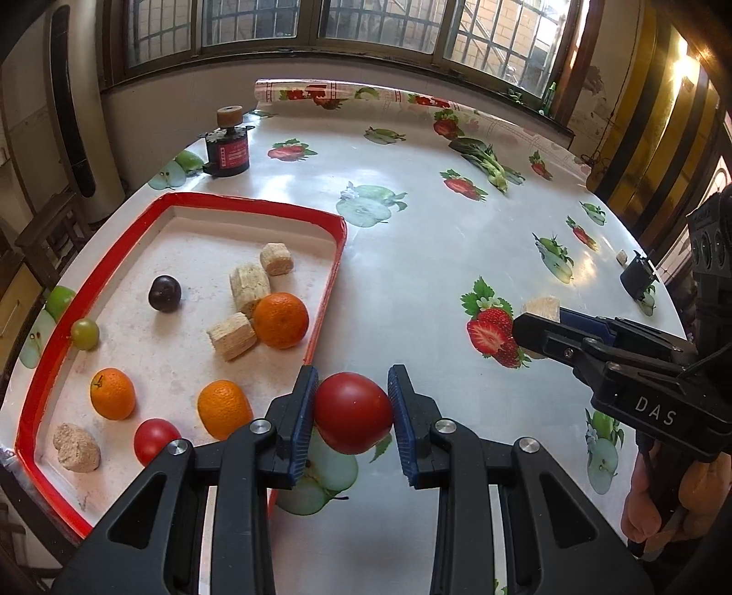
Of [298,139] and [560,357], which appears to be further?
[298,139]

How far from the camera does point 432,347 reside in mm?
208

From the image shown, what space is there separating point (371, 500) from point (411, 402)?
3.66 inches

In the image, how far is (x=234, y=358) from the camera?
0.18m

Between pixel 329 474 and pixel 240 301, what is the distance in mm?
126

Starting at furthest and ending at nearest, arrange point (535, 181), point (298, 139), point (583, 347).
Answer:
point (535, 181) > point (298, 139) > point (583, 347)

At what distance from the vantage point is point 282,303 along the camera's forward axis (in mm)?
171

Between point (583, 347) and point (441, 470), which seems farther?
point (583, 347)

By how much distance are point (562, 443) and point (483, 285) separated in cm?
17.0

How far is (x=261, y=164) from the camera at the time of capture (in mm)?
352

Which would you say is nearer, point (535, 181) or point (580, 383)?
point (580, 383)

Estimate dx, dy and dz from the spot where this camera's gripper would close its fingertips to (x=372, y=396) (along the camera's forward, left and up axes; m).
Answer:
(-0.027, -0.008, -0.002)

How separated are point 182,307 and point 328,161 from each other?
0.29 meters

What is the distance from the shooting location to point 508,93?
3.076ft

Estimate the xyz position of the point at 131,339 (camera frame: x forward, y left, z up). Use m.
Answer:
(0.169, 0.171, -0.031)

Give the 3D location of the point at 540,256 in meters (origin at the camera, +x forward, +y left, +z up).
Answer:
(0.308, -0.247, 0.057)

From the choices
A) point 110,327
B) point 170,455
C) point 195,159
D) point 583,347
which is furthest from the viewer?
point 195,159

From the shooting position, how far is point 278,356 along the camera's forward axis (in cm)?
18.4

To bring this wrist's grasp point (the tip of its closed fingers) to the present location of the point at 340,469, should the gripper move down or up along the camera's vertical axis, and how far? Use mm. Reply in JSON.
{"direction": "down", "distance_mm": 66}

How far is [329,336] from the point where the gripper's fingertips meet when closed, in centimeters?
7.4

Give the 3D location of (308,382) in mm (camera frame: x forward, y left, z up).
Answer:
(107, 17, -32)

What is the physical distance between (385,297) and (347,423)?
0.14 m

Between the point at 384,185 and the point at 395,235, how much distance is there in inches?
4.02

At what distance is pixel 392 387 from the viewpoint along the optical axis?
0.11 meters

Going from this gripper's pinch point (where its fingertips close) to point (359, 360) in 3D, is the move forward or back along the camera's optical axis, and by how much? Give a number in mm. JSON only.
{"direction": "forward", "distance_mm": 63}

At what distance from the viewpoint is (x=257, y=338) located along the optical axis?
7.45 inches

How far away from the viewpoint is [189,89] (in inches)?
39.94
